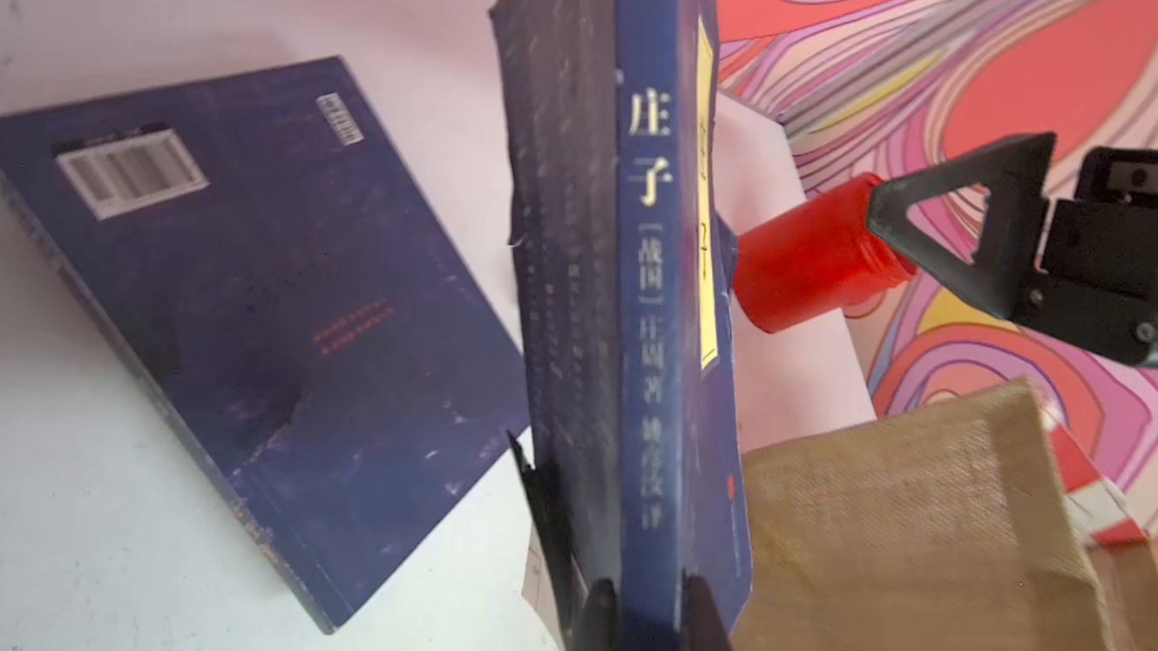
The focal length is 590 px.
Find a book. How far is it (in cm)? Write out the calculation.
Position in the image: (224, 209)
Opposite edges: (142, 383), (414, 184)
Apparent size = sqrt((414 - 142)^2 + (383 - 184)^2) = 337 px
Physical size: about 13.9 cm
Distance = focal length * physical size / apparent size = 590 * 13.9 / 337 = 24.3 cm
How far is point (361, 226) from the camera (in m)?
0.274
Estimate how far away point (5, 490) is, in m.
0.198
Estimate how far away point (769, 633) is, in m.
0.355
